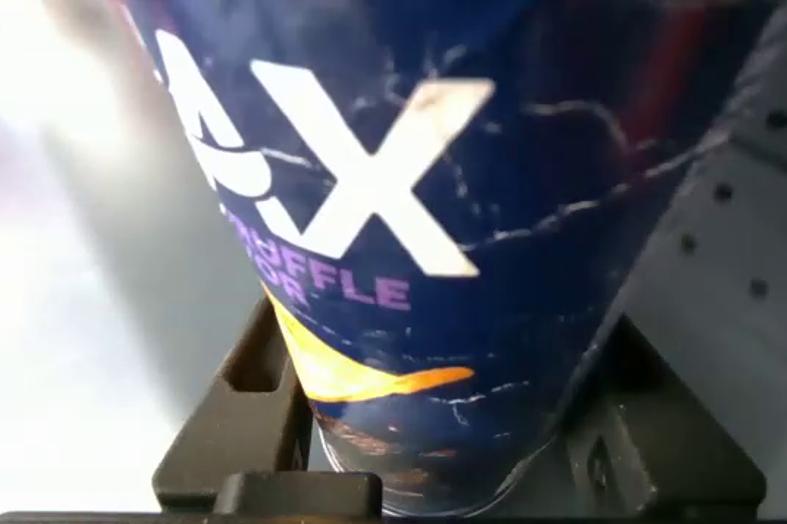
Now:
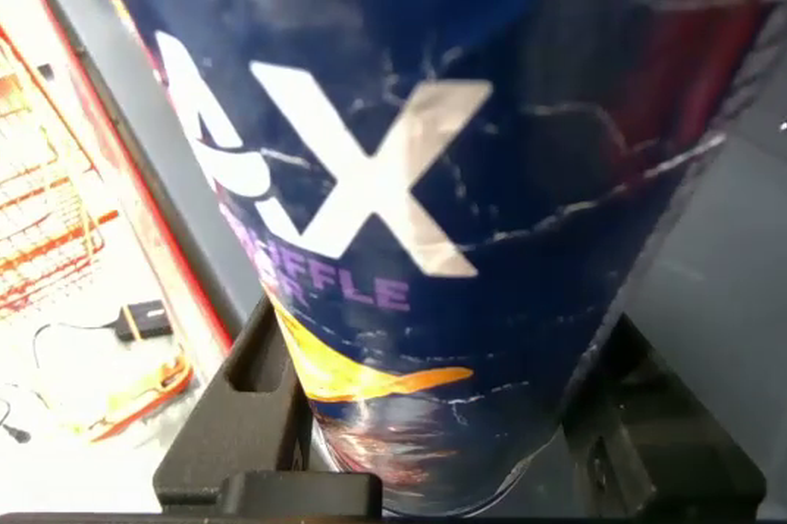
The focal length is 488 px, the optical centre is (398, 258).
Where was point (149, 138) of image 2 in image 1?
out of view
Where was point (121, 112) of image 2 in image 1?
out of view
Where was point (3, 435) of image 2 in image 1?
out of view
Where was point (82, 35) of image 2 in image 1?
out of view
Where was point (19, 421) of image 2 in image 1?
out of view
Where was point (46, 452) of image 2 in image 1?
out of view
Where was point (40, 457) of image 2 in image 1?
out of view
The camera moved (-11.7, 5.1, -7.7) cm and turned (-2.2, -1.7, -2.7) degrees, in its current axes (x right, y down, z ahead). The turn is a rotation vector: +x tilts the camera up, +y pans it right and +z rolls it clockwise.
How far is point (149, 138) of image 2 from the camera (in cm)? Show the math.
Same point in image 1: out of view, so can't triangulate
Depth ≈ 30.5 cm
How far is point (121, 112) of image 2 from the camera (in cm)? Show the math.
Same point in image 1: out of view, so can't triangulate
Depth ≈ 32.2 cm
